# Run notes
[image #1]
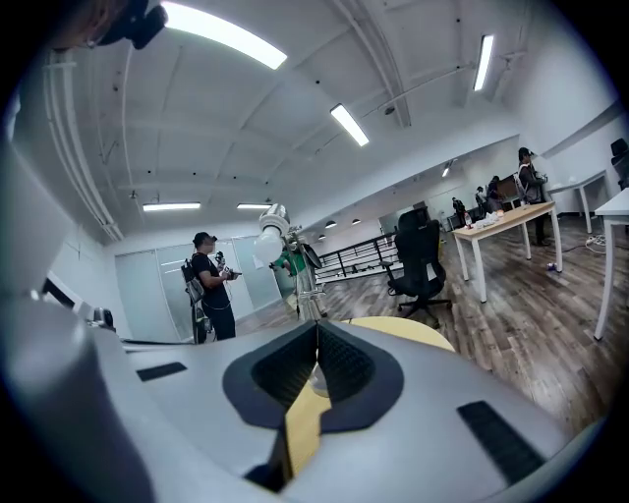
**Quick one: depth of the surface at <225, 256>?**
Approximately 4.01 m

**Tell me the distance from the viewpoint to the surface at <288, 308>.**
Approximately 3.47 m

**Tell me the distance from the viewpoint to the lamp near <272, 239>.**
Approximately 0.24 m

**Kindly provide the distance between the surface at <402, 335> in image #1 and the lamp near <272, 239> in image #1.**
Approximately 0.47 m

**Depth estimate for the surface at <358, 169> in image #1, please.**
Approximately 3.68 m

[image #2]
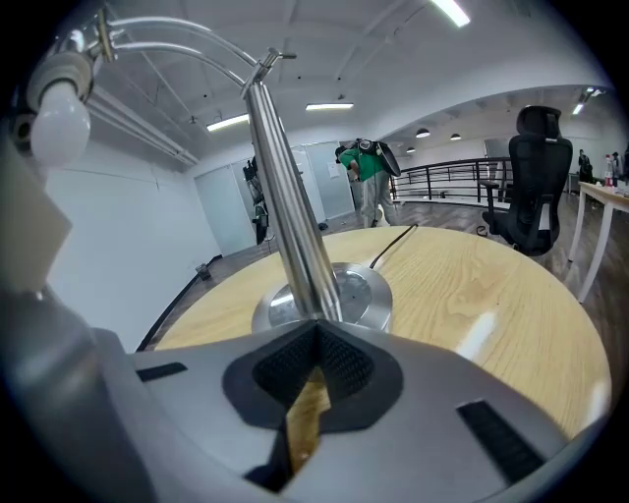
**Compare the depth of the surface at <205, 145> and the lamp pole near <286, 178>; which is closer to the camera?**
The lamp pole near <286, 178>

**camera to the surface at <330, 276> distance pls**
Approximately 0.13 m

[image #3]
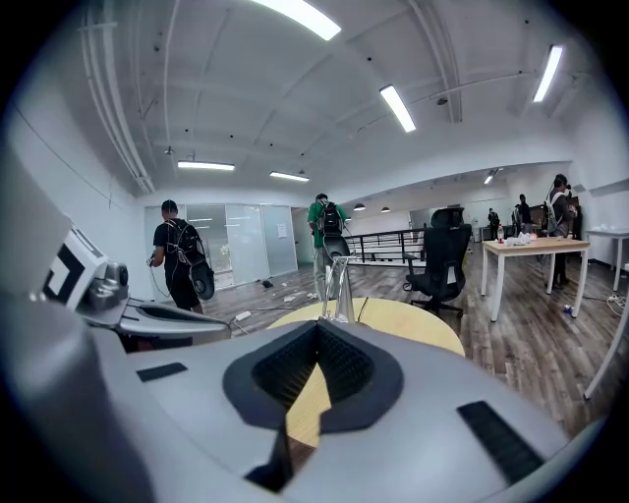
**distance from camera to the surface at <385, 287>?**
Approximately 2.47 m

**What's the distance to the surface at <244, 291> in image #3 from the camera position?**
Approximately 3.32 m

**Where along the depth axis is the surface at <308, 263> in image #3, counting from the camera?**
Approximately 6.04 m

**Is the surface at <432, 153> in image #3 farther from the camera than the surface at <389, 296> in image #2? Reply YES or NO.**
YES

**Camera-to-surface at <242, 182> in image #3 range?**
Approximately 4.20 m

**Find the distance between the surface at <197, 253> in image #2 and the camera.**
Approximately 3.06 m

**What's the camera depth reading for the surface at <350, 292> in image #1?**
Approximately 3.20 m

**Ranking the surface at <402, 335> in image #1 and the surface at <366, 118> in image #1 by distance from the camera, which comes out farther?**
The surface at <366, 118> in image #1

